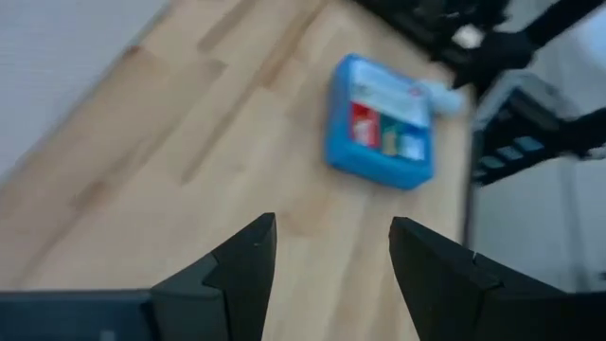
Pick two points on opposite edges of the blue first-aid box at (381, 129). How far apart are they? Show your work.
Actual size ≈ 16.8 cm
Edges: (377, 181), (386, 67)
Size in pixels = √((386 − 377)² + (181 − 67)²) = 114 px
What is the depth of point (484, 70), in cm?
42.1
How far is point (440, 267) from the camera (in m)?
0.072
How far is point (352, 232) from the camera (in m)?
0.389
